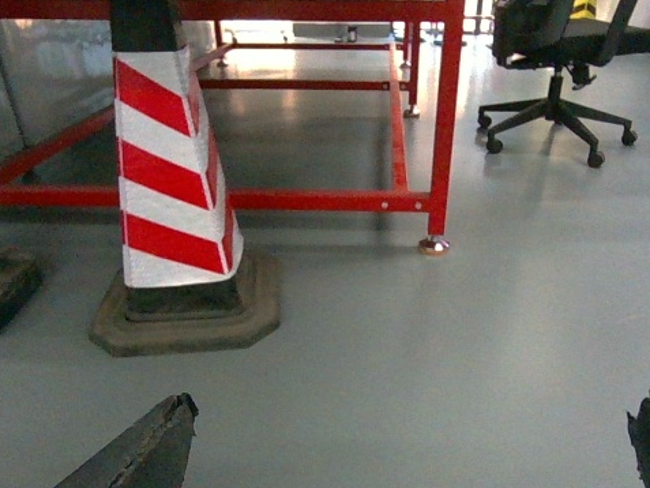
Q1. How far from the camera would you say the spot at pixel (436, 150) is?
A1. Its depth is about 4.1 ft.

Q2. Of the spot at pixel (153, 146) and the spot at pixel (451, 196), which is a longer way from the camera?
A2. the spot at pixel (451, 196)

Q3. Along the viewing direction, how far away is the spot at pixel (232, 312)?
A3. I'd say 3.6 ft.

